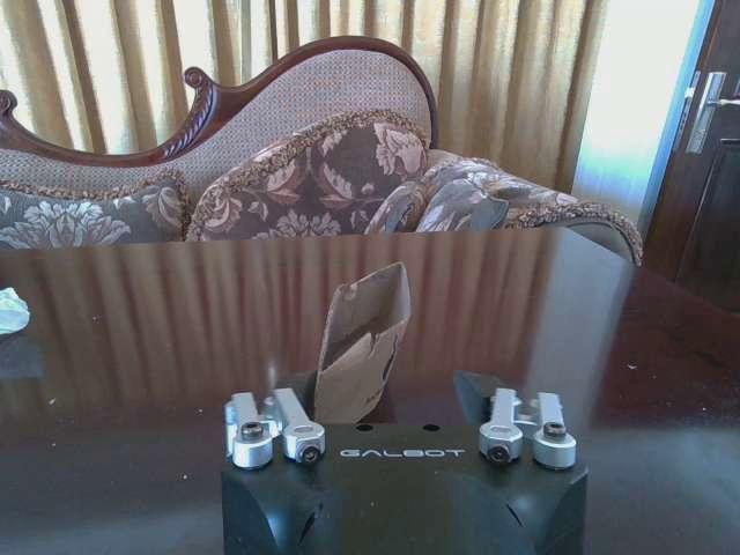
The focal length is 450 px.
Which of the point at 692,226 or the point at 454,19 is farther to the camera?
the point at 454,19

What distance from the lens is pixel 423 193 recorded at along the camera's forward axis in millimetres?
1183

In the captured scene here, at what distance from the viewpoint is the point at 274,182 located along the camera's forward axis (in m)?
1.31

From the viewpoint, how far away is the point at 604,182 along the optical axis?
1814 mm

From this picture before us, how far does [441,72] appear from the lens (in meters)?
2.10

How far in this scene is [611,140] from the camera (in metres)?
1.76

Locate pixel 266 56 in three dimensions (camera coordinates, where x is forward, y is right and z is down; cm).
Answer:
(189.3, -41.8, -94.0)

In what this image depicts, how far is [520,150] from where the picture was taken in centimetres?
233.2

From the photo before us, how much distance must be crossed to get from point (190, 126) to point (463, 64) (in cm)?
130.7

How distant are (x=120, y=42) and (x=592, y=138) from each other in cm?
193.4

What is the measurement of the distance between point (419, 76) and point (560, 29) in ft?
3.46

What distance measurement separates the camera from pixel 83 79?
178.7cm

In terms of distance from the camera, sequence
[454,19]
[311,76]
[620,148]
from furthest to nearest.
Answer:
[454,19]
[620,148]
[311,76]

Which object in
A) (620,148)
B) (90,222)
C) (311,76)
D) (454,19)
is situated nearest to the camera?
(90,222)

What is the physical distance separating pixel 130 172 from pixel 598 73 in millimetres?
1802

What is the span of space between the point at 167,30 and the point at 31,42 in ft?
1.62

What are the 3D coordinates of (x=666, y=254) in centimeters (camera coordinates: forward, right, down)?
(159.5, 106.6, -8.6)

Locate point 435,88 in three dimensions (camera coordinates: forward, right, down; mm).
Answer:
(2107, 323, -892)

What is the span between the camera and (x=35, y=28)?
5.571 ft

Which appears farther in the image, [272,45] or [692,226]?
[272,45]

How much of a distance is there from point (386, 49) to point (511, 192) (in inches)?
30.50

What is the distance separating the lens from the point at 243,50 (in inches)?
73.12

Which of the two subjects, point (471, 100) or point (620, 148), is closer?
point (620, 148)
